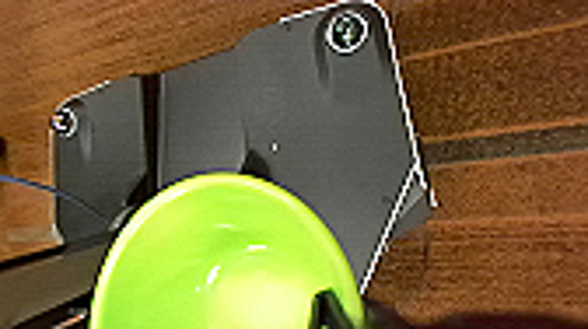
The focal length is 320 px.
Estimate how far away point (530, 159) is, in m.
0.60
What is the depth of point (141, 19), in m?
0.89
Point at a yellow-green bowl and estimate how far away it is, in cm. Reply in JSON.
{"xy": [229, 257], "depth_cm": 17.3}
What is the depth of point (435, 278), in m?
0.63
